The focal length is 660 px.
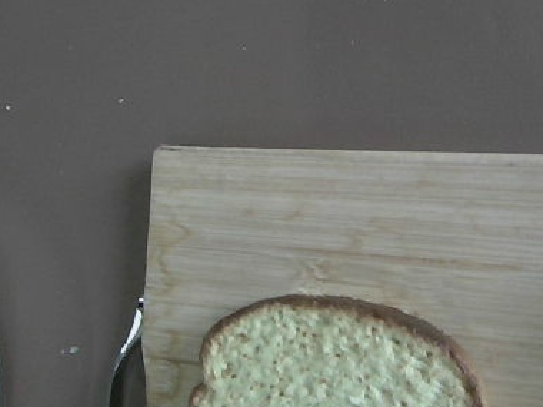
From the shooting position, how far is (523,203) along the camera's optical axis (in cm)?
21.4

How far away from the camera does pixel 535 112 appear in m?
0.231

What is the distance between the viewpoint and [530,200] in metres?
0.213

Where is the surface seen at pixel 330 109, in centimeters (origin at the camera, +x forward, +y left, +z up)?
(26.3, -2.4, 3.8)

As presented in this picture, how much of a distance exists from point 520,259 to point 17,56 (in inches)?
9.90

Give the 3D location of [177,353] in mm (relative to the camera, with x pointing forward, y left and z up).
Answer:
(267, 36, -58)

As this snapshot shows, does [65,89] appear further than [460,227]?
Yes

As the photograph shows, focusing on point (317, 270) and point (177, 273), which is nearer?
point (317, 270)

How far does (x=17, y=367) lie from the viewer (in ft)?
1.070

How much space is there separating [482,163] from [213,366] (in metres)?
0.116

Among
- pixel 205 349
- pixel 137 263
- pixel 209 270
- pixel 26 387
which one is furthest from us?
pixel 26 387

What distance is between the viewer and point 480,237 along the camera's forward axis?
0.220m

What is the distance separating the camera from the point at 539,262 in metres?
0.211

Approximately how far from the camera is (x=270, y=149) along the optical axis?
0.255 metres

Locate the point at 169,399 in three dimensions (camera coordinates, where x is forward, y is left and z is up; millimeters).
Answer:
(268, 39, -75)

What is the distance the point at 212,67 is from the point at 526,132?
134mm

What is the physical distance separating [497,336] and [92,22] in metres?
0.225

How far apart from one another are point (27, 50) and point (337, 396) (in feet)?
0.729

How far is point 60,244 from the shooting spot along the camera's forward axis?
0.317 m

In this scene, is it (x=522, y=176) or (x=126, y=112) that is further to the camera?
(x=126, y=112)

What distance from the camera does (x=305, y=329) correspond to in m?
0.224

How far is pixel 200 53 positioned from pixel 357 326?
14.0 cm

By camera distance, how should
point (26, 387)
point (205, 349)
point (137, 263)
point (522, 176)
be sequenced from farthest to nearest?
point (26, 387)
point (137, 263)
point (205, 349)
point (522, 176)
